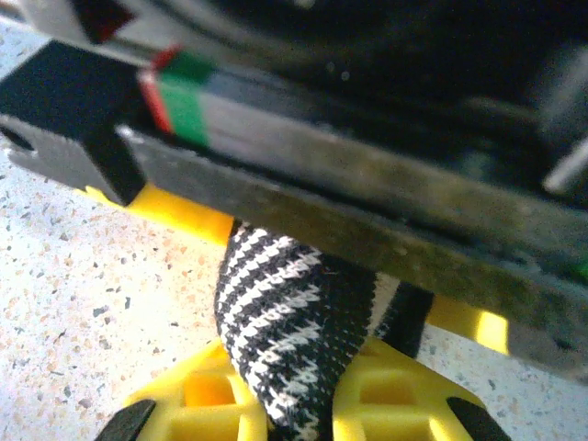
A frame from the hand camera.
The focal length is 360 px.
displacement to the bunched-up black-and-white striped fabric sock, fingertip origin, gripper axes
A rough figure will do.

0 cm to the left, 3 cm up and 2 cm back, gripper frame.

